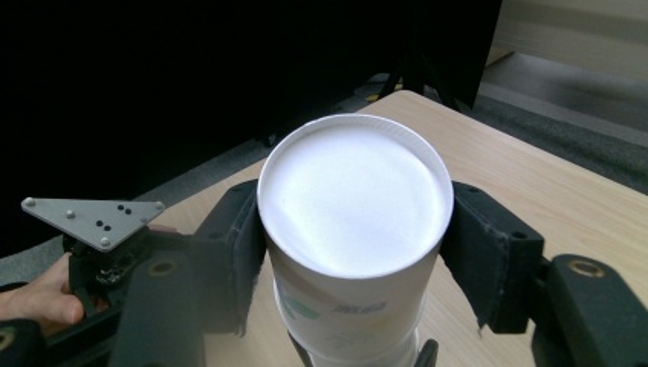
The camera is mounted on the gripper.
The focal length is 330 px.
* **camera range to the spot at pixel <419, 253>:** 76 mm.
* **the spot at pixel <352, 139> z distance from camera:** 94 mm.
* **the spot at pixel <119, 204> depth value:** 268 mm.
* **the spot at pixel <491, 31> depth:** 1190 mm.
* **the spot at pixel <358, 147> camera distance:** 93 mm.
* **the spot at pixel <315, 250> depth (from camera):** 79 mm.
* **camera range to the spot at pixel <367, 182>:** 88 mm.
